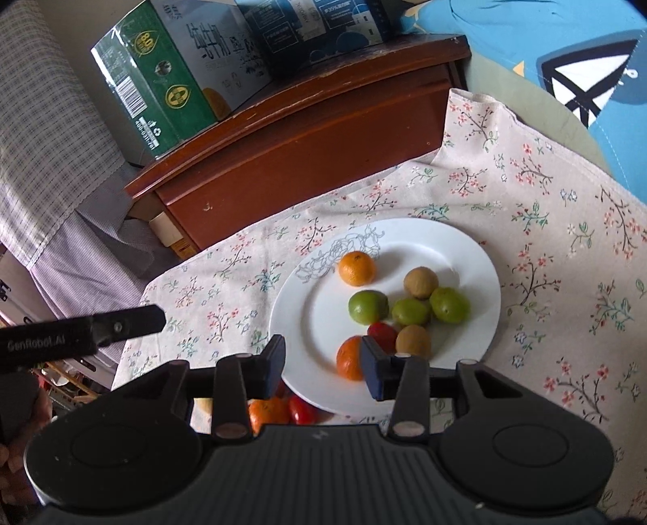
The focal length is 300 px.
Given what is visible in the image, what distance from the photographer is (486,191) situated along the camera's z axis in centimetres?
29.0

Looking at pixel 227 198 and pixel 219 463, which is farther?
pixel 227 198

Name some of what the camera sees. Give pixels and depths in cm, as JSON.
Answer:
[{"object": "round white china plate", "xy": [465, 250], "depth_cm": 24.0}]

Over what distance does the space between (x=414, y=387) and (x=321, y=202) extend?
34.6 centimetres

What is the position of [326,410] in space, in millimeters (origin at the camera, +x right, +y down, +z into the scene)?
(5, 96, 194)

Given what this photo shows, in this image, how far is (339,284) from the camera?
0.942ft

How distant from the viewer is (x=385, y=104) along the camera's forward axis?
31.2 centimetres

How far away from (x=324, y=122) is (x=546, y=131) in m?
0.24

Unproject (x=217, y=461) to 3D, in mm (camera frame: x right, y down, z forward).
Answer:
(-19, 36, 46)

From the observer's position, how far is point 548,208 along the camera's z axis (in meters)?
0.22

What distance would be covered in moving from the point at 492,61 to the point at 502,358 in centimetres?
28.1

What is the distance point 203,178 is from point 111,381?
30.46 inches

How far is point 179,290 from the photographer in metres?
0.42

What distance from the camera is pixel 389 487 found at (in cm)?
4.1

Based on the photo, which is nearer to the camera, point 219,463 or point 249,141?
point 219,463

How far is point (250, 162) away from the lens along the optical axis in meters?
0.36

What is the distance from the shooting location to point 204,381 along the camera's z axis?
0.08 meters

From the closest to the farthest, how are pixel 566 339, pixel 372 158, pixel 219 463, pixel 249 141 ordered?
pixel 219 463 → pixel 566 339 → pixel 249 141 → pixel 372 158
